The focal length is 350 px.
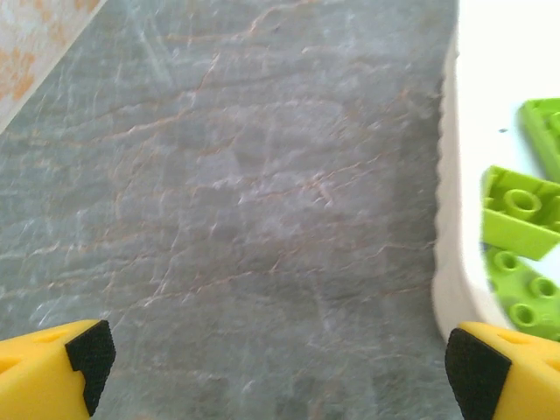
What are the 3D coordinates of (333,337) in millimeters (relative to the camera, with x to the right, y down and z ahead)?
(26, 56, 152)

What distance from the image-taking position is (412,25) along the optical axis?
256mm

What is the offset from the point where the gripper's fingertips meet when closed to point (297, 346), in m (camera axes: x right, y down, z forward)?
(0.009, 0.025, 0.058)

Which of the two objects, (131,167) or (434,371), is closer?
(434,371)

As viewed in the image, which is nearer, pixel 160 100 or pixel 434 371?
pixel 434 371

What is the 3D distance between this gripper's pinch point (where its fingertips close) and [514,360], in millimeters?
53

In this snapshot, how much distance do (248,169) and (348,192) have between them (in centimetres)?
5.9

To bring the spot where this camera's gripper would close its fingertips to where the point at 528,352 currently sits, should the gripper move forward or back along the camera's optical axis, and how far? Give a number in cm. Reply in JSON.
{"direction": "back", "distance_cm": 2.2}

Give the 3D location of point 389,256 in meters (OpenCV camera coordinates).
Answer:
(0.056, 0.023, 0.168)

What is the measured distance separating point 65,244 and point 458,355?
7.54 inches

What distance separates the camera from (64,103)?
0.807 feet

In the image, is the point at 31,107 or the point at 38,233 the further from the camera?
the point at 31,107

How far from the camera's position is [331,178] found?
7.63 inches

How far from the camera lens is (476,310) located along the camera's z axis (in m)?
0.091

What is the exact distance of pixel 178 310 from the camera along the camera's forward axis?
164 mm

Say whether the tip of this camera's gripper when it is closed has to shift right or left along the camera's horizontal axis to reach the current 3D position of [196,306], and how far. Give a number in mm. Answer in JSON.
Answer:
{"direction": "left", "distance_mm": 39}

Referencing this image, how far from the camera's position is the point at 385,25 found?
259mm

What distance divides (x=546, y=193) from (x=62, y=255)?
24.0 cm

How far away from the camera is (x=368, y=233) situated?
0.576 feet

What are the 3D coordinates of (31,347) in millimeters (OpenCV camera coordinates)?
(-52, 29, 73)

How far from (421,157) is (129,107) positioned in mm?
194

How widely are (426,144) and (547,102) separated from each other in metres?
0.066

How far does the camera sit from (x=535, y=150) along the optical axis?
187 millimetres

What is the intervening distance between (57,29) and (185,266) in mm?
328

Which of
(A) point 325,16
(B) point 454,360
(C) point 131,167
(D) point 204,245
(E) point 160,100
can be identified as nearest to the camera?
(B) point 454,360

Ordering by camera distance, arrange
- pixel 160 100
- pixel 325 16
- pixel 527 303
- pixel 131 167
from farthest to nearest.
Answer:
pixel 325 16, pixel 160 100, pixel 131 167, pixel 527 303

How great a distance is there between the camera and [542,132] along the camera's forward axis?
17.7cm
